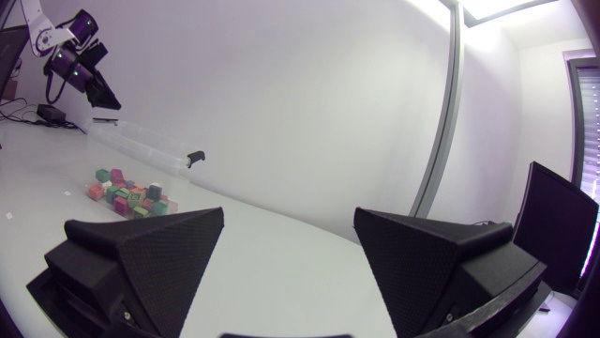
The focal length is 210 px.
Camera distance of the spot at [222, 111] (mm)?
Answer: About 761 millimeters
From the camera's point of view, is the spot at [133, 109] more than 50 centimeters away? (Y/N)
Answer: Y
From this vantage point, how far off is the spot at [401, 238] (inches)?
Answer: About 2.4 inches
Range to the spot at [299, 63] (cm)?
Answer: About 76.7 centimeters
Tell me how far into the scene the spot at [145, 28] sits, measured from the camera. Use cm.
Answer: About 66.6 centimeters
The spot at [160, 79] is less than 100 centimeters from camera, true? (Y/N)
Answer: Y
